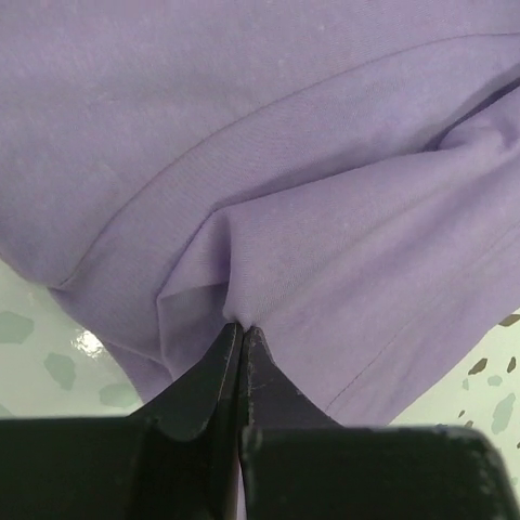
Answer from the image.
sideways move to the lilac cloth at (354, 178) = Right 4.0 centimeters
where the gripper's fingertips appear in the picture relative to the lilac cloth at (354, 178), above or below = Below
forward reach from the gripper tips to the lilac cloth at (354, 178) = 4.5 centimeters
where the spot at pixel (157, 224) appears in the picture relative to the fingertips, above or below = Above
